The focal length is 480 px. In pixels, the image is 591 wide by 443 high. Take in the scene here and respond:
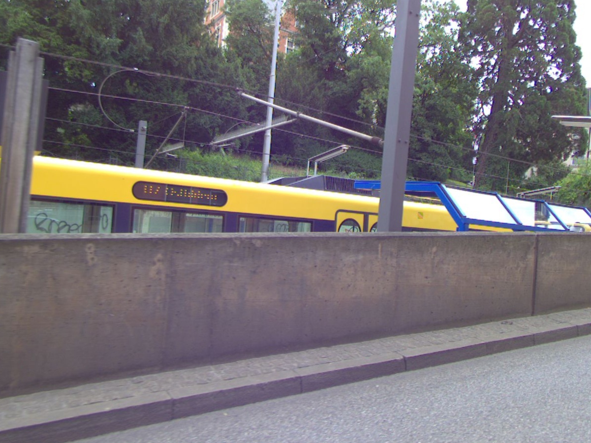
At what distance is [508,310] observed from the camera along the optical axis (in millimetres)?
6359

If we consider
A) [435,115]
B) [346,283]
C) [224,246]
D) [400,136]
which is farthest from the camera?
[435,115]

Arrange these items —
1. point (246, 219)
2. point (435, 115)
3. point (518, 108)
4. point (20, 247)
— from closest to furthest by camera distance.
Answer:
point (20, 247)
point (246, 219)
point (518, 108)
point (435, 115)

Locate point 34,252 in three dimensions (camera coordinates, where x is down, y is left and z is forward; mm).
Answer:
(211, 1839, 3357)

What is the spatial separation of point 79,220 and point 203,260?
19.0 feet

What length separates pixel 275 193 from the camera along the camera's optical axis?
8.12 metres

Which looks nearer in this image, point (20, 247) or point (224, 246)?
point (20, 247)

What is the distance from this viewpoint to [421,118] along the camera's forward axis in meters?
38.6

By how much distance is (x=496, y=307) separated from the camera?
6.26 m

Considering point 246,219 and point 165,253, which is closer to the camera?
point 165,253

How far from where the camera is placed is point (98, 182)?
658cm

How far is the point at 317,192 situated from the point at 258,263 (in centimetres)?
440

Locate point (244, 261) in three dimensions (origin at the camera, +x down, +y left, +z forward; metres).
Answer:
(0.34, 0.45, 4.27)

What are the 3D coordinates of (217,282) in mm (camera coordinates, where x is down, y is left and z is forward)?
(504, 672, 4139)

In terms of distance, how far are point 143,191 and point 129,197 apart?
0.21 metres

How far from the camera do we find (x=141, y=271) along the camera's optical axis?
3760 millimetres

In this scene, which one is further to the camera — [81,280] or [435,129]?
[435,129]

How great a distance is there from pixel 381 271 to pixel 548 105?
3656cm

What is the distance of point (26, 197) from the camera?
11.6 feet

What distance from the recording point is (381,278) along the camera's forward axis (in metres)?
5.19

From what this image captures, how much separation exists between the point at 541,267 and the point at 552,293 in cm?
53

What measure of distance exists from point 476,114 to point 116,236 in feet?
139

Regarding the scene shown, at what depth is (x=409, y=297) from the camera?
5375mm
